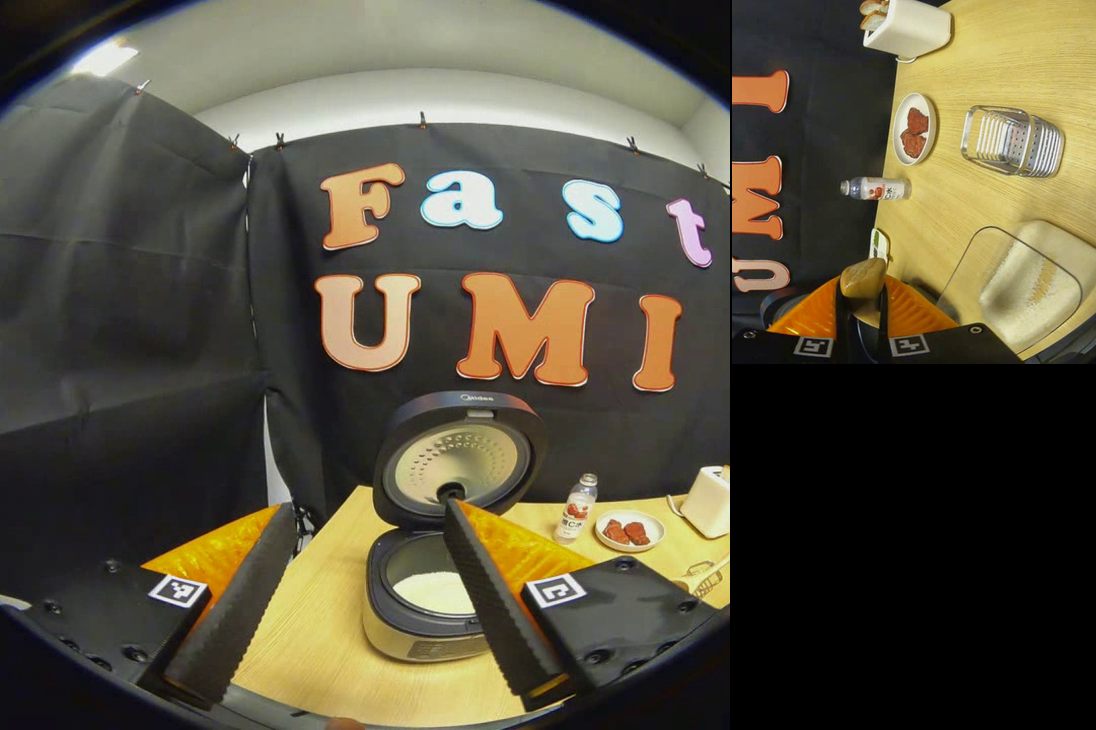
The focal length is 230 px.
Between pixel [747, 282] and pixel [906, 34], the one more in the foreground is pixel [906, 34].
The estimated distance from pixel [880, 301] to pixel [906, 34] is 49.7 cm.
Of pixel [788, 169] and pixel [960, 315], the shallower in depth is pixel [960, 315].
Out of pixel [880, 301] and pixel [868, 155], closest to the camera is pixel [880, 301].
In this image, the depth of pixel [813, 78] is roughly 60.7 cm.
